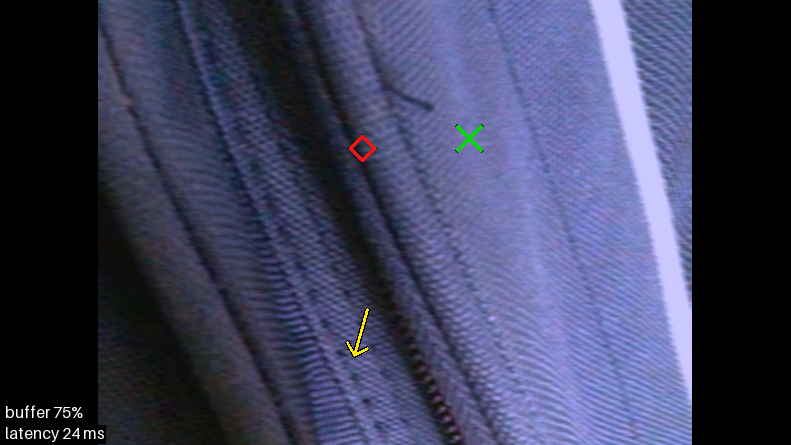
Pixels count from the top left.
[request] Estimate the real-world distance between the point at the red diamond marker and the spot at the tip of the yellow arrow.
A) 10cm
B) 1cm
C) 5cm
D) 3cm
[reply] D
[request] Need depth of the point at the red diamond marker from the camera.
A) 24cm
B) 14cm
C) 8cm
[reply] C
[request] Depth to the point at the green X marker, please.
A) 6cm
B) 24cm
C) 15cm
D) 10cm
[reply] D
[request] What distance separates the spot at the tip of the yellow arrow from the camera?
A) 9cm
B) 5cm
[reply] A
